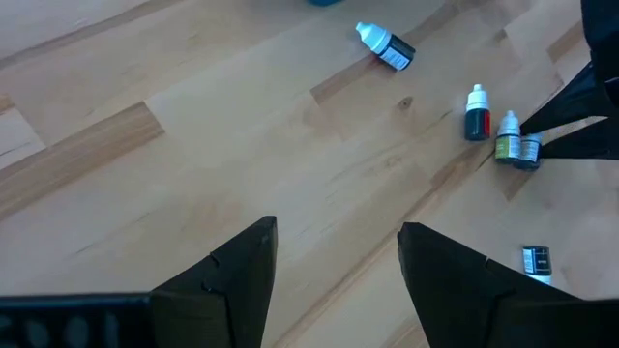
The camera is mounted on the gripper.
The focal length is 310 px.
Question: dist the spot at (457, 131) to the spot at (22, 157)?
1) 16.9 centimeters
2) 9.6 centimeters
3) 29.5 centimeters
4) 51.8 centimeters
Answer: 3

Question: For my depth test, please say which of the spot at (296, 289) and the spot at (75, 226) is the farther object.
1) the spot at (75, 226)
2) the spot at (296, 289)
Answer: 2

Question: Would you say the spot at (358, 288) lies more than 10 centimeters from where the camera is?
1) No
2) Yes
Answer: 2

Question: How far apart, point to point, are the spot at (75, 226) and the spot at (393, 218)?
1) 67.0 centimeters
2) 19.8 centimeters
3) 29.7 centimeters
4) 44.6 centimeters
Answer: 2

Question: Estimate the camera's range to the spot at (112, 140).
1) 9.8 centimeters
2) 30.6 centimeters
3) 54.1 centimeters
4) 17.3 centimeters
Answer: 4

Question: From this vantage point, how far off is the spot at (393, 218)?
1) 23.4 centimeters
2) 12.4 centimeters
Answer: 1

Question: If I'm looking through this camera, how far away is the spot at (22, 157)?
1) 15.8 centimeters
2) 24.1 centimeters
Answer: 1

